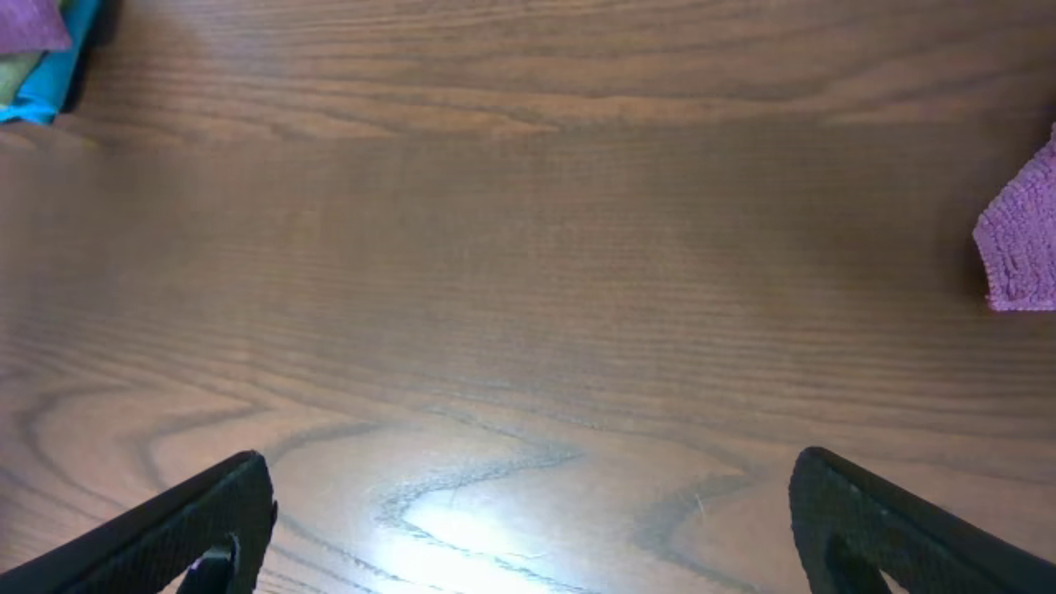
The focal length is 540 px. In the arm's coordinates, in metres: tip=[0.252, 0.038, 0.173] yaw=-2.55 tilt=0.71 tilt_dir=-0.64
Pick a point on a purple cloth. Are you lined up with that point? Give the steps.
Purple cloth: at (1013, 233)
Going straight down, the gripper lands at: (625, 447)
Error right in the image ~ 0.173 m
Error up in the image ~ 0.094 m
Image right, in the arm's axes = (cos(yaw), sin(yaw)) = (cos(-2.55), sin(-2.55)) = (-0.830, -0.558)
Image up, in the arm's axes = (-sin(yaw), cos(yaw)) = (0.558, -0.830)
Move = error right * image right + error up * image up = 0.173 * (-0.830, -0.558) + 0.094 * (0.558, -0.830) = (-0.091, -0.175) m
New position = tip + move = (0.252, 0.038) + (-0.091, -0.175) = (0.161, -0.137) m
Distance to move = sqrt((-0.091)**2 + (-0.175)**2) = 0.197 m
Lined up (within 0.02 m)? 0.197 >= 0.02, so no
